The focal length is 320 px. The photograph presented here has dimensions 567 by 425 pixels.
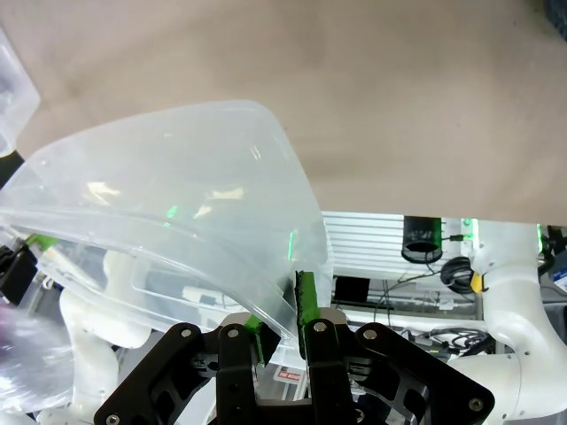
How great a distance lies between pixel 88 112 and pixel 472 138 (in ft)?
1.653

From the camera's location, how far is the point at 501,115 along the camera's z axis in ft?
0.835

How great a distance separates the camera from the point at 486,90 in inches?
9.48

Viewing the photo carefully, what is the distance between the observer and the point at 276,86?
0.307 m

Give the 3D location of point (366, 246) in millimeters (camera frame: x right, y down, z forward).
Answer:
(203, 68, 773)

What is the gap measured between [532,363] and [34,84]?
2.841 ft

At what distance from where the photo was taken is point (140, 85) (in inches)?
13.38

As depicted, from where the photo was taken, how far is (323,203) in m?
0.443

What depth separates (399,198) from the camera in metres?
0.396

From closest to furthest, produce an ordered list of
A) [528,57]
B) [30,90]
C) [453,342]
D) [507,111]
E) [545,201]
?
[528,57] → [507,111] → [545,201] → [30,90] → [453,342]

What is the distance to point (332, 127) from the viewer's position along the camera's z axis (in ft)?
1.091

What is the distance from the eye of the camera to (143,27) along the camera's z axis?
0.271m

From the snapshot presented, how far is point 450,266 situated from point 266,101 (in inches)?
25.22

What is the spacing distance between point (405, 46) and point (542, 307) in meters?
0.444

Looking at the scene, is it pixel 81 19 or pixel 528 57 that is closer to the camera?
pixel 528 57

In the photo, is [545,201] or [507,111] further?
[545,201]

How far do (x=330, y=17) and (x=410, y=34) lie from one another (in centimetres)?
7.0

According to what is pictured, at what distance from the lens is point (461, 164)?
322mm

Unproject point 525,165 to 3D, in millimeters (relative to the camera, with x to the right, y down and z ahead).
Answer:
(275, -61, 289)

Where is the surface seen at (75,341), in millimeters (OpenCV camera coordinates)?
(-489, 288, 605)

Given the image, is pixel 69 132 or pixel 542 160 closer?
pixel 542 160

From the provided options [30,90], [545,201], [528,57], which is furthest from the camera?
[30,90]

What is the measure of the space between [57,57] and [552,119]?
1.956ft
